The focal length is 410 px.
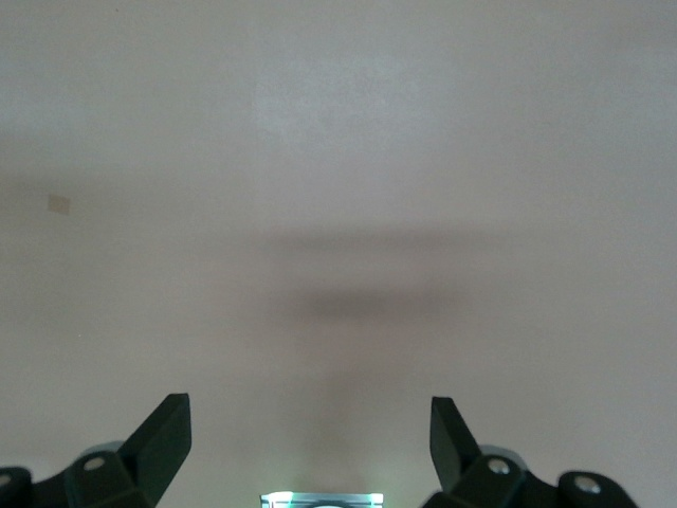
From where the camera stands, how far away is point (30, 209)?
555 mm

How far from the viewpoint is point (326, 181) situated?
530 millimetres

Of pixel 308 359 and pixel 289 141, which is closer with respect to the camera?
pixel 289 141

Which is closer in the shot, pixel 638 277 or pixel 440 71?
pixel 440 71

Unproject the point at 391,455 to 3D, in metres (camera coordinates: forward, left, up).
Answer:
(0.618, -0.077, -0.304)

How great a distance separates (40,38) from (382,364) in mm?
611

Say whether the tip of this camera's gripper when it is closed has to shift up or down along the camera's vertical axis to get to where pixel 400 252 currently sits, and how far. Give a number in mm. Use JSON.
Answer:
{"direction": "up", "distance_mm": 64}

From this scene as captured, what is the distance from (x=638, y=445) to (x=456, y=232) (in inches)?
16.73

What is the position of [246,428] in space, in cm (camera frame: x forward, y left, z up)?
(61.7, 14.3, -26.1)

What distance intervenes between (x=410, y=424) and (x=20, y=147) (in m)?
0.662

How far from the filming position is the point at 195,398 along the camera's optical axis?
0.608 m

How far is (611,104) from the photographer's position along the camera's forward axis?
0.496 meters

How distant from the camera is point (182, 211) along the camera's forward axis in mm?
547

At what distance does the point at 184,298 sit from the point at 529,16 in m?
0.568

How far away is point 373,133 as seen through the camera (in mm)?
515

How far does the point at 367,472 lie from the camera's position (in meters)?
0.627

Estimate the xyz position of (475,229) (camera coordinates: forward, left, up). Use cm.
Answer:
(53.7, -17.6, 3.5)

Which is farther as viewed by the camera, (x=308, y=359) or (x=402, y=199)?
(x=308, y=359)

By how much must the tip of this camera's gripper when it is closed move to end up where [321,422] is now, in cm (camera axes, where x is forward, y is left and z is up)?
(44.6, 1.9, -19.0)

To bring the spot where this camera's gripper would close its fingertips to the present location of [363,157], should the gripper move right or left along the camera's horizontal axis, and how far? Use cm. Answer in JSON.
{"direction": "right", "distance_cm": 3.9}

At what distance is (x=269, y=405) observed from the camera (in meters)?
0.607

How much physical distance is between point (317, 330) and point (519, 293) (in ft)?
0.924

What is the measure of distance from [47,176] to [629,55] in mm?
752

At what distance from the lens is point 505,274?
549 millimetres

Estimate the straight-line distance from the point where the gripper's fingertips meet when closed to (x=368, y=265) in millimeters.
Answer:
395
